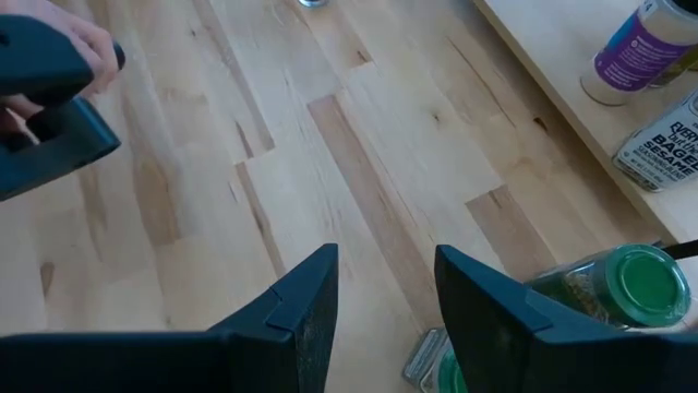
Expressed in the hand's own frame, the displacement to the spice jar at (x=624, y=285) is 5 inches right, 2 inches down and 3 inches forward.
